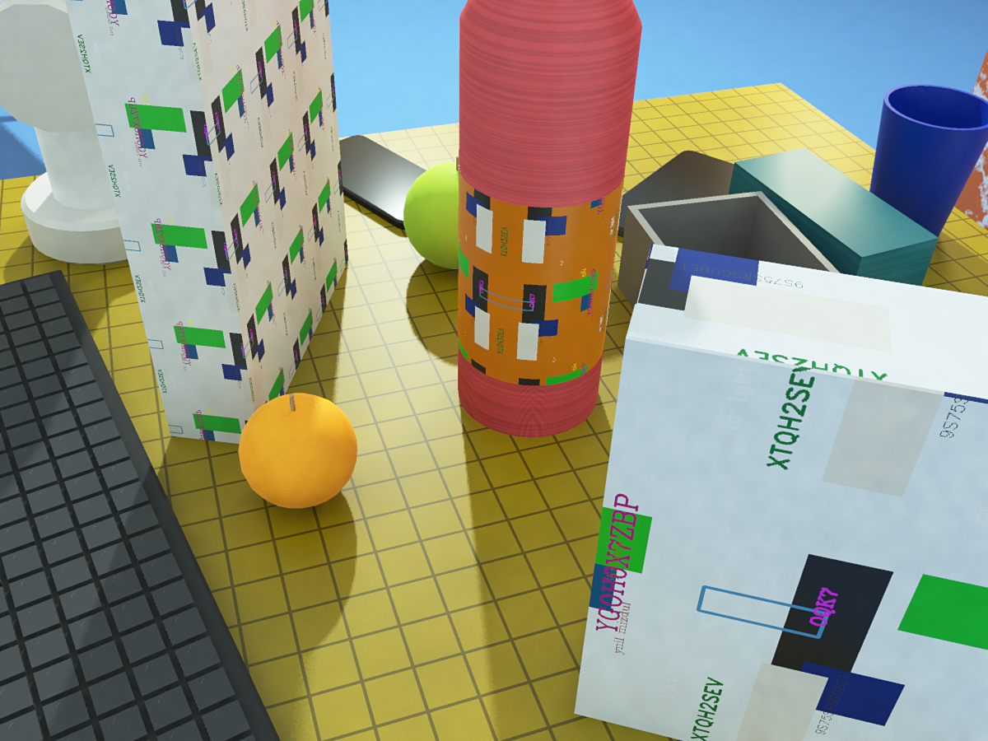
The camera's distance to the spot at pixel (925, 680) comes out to 14.6 in.
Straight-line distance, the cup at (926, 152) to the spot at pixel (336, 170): 16.6 in.
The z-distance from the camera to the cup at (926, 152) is 28.0 in.
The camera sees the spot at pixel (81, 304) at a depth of 26.8 in.
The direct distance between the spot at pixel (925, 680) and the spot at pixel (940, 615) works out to 1.5 in.
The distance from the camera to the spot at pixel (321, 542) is 20.5 in.
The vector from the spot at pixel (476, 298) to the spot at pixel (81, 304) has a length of 12.1 in.
